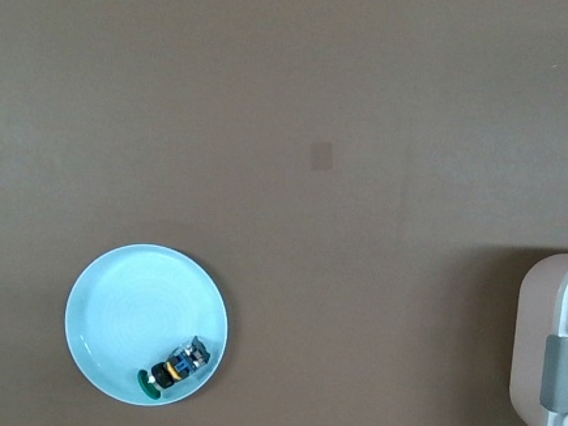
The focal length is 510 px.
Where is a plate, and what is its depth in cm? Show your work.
Location: (123, 306)
Edges: (65, 325), (227, 325)
Span in pixels = 227 - 65 = 162 px
True span: about 18.3 cm
Distance from the camera = focal length * true span / span in pixels = 510 * 18.3 / 162 = 57.6 cm
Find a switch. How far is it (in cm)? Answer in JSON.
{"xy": [175, 370], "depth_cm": 54.5}
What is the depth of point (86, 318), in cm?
57.9
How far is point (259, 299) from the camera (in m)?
0.576
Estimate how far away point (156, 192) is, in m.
0.566
